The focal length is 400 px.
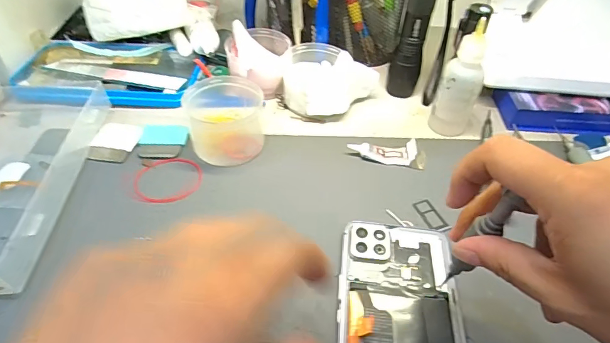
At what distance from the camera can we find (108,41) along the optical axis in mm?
445

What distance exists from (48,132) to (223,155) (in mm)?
161

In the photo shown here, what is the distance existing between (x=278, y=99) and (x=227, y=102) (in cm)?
5.4

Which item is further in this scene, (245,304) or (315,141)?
(315,141)

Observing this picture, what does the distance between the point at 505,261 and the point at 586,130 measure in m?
0.290

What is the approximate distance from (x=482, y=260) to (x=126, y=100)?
0.348m

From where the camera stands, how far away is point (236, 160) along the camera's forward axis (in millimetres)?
342

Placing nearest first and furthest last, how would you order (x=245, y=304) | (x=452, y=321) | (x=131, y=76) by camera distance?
(x=245, y=304)
(x=452, y=321)
(x=131, y=76)

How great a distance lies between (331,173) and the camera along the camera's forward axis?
33.4cm

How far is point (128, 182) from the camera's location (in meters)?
0.321

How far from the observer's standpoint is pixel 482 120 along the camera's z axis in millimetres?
396

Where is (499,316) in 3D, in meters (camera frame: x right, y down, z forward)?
(0.124, 0.092, 0.255)

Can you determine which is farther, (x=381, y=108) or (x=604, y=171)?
(x=381, y=108)

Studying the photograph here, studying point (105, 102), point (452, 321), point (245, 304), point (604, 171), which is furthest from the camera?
point (105, 102)

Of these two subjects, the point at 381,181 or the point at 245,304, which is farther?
the point at 381,181

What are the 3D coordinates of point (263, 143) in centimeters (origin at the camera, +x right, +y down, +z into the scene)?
(-3.7, -2.5, 35.5)

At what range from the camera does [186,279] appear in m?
0.126

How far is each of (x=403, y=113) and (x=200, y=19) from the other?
24.5 centimetres

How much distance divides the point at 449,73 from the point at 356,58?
0.141 metres

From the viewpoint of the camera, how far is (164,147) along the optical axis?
351mm

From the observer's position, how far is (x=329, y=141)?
0.364m

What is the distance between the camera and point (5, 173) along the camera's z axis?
0.317 meters

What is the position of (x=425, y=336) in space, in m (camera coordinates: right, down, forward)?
(0.071, 0.097, 0.236)
